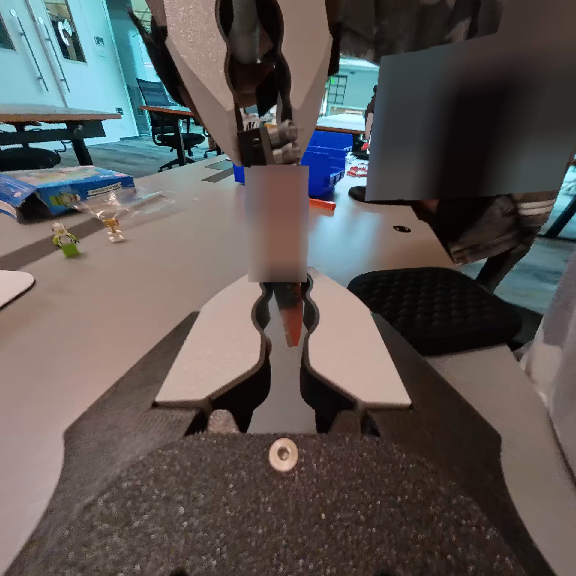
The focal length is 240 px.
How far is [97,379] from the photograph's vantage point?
0.191m

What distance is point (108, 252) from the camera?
34.1cm

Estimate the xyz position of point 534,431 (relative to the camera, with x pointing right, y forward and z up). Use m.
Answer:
(0.187, 0.184, -0.109)

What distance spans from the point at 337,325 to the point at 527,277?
8.200 ft

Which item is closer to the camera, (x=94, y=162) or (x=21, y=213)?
(x=21, y=213)

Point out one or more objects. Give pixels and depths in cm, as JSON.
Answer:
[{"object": "green minifigure", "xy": [65, 238], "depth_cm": 31.3}, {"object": "blue box", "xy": [62, 190], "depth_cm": 41.1}, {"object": "black chair seat", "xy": [433, 308], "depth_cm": 26.1}]

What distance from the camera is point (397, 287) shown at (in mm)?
290

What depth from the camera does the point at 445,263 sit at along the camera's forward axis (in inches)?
15.30

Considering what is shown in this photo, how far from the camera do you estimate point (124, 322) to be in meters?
0.240

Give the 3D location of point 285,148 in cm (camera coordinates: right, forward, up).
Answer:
(-0.1, 10.4, 6.0)

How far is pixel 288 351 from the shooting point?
227 millimetres

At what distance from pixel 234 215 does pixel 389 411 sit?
0.486m

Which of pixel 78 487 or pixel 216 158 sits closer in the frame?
pixel 78 487

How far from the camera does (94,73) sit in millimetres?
4348

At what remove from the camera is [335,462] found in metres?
0.048

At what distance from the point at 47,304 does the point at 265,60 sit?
0.998ft

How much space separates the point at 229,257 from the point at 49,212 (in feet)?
1.127

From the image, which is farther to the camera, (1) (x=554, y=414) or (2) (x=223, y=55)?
(1) (x=554, y=414)
